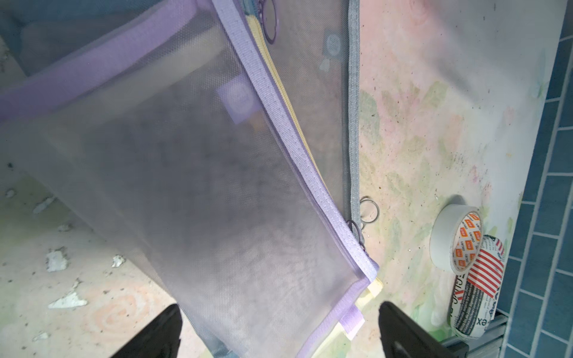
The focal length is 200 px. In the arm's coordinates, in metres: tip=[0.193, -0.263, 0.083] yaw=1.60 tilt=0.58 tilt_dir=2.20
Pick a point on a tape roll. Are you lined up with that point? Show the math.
Tape roll: pixel (450, 224)
Going straight down, the gripper lands at: (236, 246)
Offset right in the picture ≈ 0.286 m
Offset up in the picture ≈ -0.018 m, after correcting for the viewing angle (in raw pixels, the point is above the landing spot)
Picture right, in the arm's axes = (cos(yaw), sin(yaw)) = (cos(1.60), sin(1.60)) = (-0.029, 1.000)
Picture up, in the arm's axes = (-sin(yaw), cos(yaw)) = (-1.000, -0.029)
Move = offset right · picture right + offset up · picture up = 0.286 · (-0.029, 1.000) + (-0.018) · (-1.000, -0.029) = (0.010, 0.287) m
Target = tip + move = (0.193, -0.263) + (0.010, 0.287) = (0.203, 0.024) m
Length of the move = √(0.010² + 0.287²) = 0.287 m
Lined up (within 0.02 m)? 0.287 ≥ 0.02, so no
